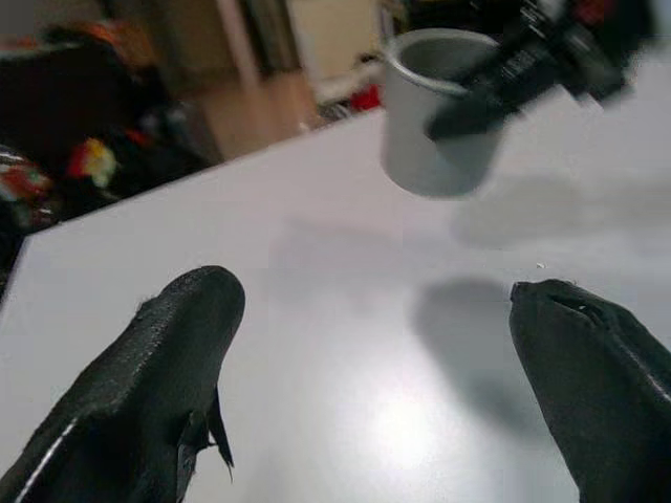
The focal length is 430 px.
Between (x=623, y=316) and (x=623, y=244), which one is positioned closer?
(x=623, y=316)

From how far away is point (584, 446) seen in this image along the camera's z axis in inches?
2.90

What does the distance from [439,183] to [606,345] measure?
0.665 feet

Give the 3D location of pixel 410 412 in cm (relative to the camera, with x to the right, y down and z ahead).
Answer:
(4.5, 9.8, 26.4)

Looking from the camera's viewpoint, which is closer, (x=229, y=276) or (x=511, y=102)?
(x=229, y=276)

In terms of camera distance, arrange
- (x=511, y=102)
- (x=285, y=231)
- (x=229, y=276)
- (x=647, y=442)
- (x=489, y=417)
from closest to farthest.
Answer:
1. (x=647, y=442)
2. (x=229, y=276)
3. (x=511, y=102)
4. (x=489, y=417)
5. (x=285, y=231)

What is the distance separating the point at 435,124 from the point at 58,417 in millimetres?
212

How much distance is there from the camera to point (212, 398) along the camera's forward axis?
0.086m

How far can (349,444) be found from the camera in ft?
0.833

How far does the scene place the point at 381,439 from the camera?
9.98 inches

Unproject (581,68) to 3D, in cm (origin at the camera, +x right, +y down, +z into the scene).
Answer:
(10.7, -8.1, 18.5)

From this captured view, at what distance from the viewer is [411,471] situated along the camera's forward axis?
0.236m

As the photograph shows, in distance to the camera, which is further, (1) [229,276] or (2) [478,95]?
(2) [478,95]

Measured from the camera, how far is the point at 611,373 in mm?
67

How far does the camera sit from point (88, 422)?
5.5 cm

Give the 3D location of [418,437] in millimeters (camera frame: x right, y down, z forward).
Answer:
(48, 108, 250)

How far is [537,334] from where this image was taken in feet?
0.292

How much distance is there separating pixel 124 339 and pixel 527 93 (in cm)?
19.7

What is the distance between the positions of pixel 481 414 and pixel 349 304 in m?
0.133

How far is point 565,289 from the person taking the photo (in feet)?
0.279

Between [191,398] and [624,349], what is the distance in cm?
7.1

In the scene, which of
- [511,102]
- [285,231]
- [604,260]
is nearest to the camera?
[511,102]

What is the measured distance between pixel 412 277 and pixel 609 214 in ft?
0.615
